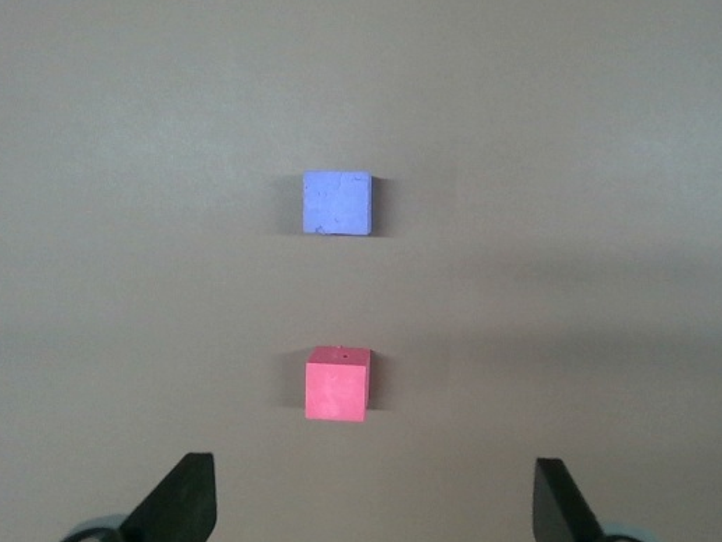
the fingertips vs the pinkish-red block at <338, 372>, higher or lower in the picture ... lower
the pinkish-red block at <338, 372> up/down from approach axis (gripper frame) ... down: 58 millimeters
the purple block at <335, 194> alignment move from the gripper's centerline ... left: 60 millimeters, then up: 115 millimeters
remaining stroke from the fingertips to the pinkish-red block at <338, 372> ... 370 millimeters
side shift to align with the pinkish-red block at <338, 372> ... left: 61 millimeters
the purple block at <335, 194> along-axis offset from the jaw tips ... 360 millimeters
